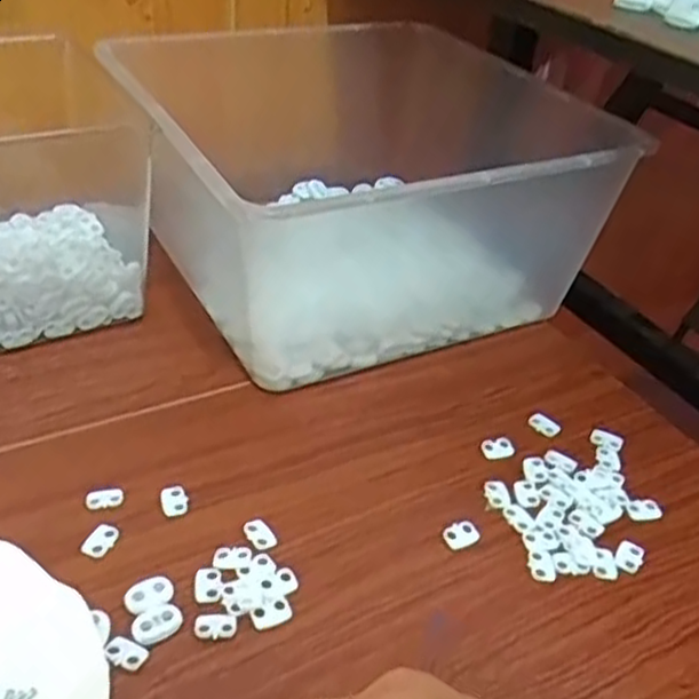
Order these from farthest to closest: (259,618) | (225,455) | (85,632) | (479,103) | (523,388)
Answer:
(479,103), (523,388), (225,455), (259,618), (85,632)

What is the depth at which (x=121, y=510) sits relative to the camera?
41.6 centimetres

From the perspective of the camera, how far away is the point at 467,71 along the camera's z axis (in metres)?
0.64

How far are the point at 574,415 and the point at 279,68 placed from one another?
1.253ft

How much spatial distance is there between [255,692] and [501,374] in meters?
0.26

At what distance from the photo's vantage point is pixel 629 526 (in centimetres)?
43.3

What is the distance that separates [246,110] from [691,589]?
496mm

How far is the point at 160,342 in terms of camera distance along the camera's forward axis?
21.19 inches

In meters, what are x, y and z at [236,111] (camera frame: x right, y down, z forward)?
(-0.096, -0.202, 0.669)

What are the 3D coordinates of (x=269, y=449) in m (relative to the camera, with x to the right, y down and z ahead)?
(-0.047, 0.058, 0.464)

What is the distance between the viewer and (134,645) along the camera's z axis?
0.35 m

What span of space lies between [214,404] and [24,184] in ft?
1.05

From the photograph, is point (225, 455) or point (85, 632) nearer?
point (85, 632)

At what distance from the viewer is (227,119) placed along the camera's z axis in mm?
669

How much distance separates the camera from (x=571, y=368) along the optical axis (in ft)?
1.76

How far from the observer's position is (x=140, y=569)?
0.39 meters

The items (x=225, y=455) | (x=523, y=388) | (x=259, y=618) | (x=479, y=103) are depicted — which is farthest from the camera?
(x=479, y=103)

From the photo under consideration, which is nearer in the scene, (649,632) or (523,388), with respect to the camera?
(649,632)

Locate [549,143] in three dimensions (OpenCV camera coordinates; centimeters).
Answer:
(15.3, -15.8, 60.4)

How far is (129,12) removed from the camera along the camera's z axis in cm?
65.2

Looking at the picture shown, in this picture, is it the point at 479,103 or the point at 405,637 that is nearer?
the point at 405,637

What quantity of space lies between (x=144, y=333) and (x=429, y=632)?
285mm

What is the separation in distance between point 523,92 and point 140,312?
0.34 meters
